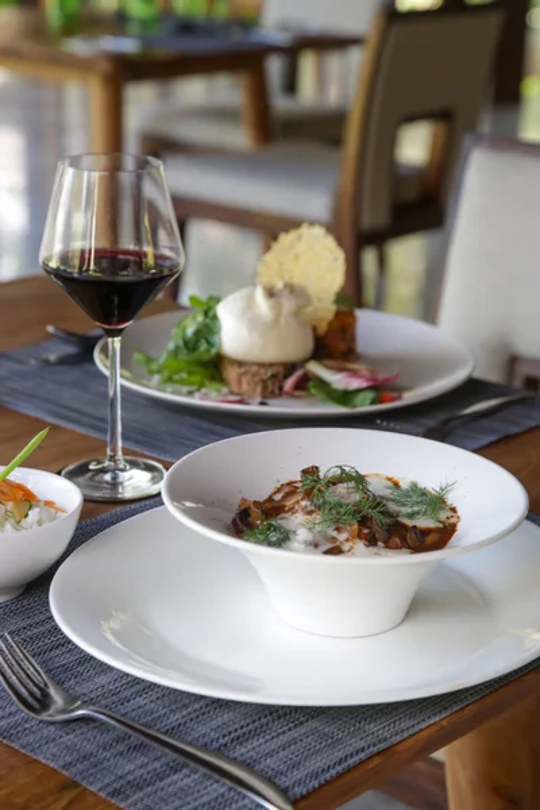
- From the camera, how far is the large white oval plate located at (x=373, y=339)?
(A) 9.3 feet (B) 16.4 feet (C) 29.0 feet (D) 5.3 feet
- D
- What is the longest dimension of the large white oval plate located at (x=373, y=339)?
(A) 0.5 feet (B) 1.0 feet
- B
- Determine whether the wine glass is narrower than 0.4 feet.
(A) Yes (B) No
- A
